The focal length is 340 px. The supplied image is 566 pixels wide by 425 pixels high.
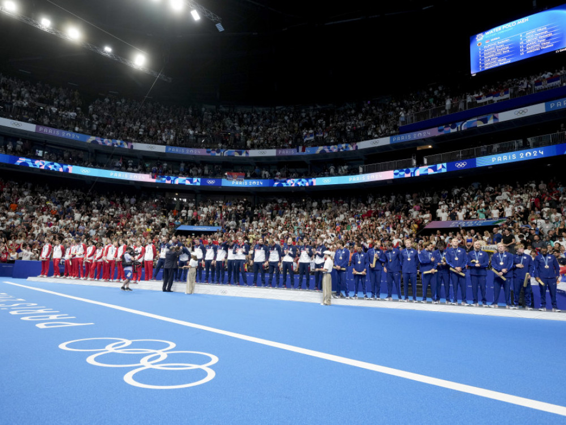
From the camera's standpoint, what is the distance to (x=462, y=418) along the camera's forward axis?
2.76m

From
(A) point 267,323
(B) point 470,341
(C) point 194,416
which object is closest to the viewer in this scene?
(C) point 194,416

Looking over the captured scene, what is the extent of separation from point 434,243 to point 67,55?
35.1 m

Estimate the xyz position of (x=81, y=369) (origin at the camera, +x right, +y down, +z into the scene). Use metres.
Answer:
(-2.18, 1.69, 3.73)

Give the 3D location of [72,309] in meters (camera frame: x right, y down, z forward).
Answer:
(-4.91, 2.25, 8.03)

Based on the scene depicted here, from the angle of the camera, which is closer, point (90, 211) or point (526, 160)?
point (526, 160)

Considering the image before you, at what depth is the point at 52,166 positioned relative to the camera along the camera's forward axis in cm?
2936

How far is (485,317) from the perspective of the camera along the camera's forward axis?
893 centimetres

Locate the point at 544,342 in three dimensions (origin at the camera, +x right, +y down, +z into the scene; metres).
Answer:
(4.41, 2.19, 5.80)

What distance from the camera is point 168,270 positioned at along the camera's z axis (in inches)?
535

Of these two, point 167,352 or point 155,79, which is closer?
point 167,352

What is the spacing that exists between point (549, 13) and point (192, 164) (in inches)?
1241

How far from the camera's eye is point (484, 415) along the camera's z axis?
112 inches

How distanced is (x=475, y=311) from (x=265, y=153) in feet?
84.4

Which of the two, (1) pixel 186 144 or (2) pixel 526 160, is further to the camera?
(1) pixel 186 144

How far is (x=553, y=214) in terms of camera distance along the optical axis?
54.6ft

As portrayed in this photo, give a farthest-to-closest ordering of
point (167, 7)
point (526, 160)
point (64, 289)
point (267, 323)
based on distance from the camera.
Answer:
point (167, 7), point (526, 160), point (64, 289), point (267, 323)

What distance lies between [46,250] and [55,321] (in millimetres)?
13298

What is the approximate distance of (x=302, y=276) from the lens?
13875mm

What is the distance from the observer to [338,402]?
3039 mm

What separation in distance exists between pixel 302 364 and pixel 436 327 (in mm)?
4167

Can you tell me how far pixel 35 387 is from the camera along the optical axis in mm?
3184

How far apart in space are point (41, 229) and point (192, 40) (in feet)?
66.2
